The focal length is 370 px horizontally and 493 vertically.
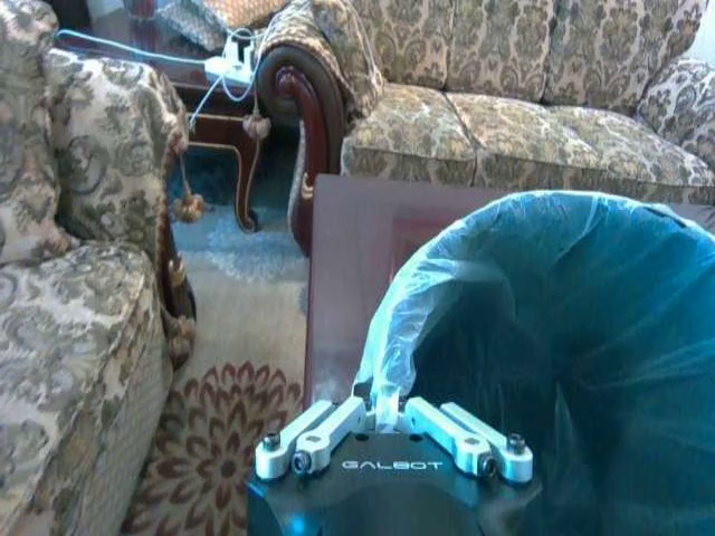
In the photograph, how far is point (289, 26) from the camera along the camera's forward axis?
1271 millimetres

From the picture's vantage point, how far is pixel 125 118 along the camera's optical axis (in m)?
0.79

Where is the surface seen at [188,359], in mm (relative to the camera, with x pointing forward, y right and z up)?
(1167, -571, -218)

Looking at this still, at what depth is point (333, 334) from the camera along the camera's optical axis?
620mm

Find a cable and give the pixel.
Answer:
(201, 106)

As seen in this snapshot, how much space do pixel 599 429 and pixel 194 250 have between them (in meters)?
1.49

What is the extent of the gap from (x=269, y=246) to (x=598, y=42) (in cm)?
175.9

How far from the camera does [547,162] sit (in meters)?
1.39

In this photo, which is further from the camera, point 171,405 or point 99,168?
point 171,405

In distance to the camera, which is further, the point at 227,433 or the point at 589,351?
the point at 227,433

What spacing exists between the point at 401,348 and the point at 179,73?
4.915 ft

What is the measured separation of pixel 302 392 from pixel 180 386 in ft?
1.22

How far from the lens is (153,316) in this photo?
800 millimetres

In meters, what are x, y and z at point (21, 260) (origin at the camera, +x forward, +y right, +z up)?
(0.703, -0.673, 0.012)

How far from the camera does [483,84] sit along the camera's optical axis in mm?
1807

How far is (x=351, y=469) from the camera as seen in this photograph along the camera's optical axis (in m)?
0.12

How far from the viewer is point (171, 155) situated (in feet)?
2.83

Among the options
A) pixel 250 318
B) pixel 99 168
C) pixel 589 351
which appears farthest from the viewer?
pixel 250 318
